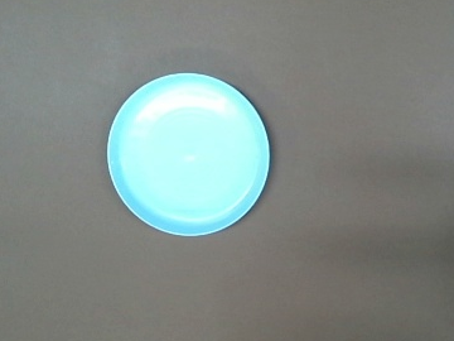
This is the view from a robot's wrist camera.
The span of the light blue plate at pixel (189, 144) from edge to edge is 185 millimetres.
